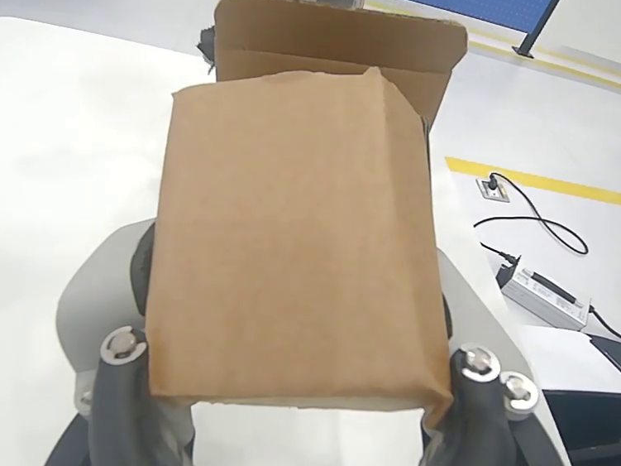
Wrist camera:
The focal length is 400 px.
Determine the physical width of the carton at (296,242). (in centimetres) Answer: 6.9 centimetres.
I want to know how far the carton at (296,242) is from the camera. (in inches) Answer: 3.6 inches.
